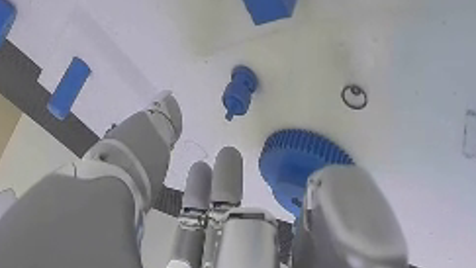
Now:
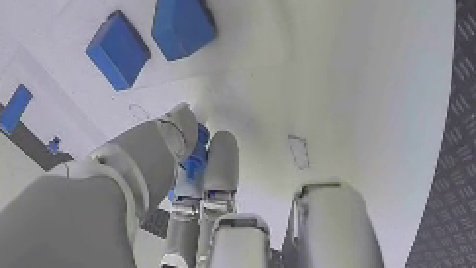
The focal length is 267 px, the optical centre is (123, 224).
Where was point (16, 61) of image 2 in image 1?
[71, 27]
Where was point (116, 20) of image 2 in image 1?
out of view
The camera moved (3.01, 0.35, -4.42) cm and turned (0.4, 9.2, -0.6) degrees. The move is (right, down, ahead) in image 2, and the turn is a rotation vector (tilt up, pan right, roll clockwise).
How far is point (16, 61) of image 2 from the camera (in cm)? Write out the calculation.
Match in image 1: (71, 27)
Lens distortion: too large to triangulate
Depth ≈ 19.0 cm
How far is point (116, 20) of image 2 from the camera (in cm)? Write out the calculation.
Match in image 1: out of view, so can't triangulate
Depth ≈ 9.6 cm
